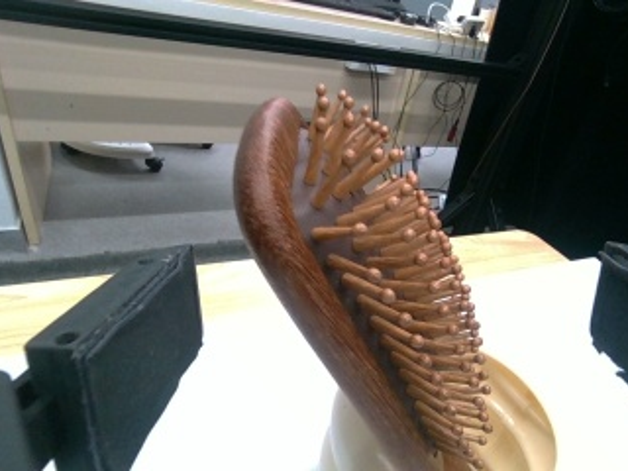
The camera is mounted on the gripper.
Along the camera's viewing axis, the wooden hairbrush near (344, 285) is 0.095 m out.
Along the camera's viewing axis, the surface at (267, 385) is 0.286 m out.
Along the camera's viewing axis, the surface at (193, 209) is 1.623 m out.
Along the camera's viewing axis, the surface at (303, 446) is 0.253 m out.
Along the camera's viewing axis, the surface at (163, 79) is 1.201 m out.
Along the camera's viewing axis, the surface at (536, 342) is 0.357 m out.
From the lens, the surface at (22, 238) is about 1.301 m away.
